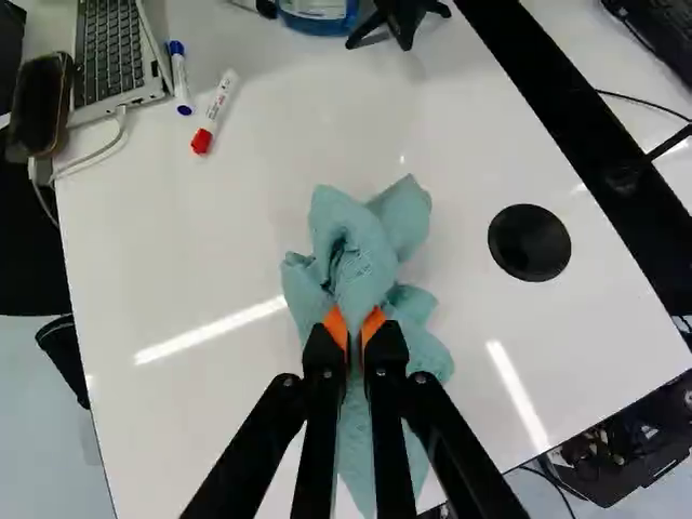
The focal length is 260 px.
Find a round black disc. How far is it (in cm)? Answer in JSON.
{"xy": [529, 243], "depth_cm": 28.3}
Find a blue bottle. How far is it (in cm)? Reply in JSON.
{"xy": [319, 14], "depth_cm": 32.9}
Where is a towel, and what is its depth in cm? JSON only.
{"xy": [367, 252], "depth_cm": 15.2}
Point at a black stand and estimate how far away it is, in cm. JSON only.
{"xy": [399, 20], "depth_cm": 27.8}
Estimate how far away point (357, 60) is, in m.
0.347
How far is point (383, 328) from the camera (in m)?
0.140
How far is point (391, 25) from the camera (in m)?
0.296
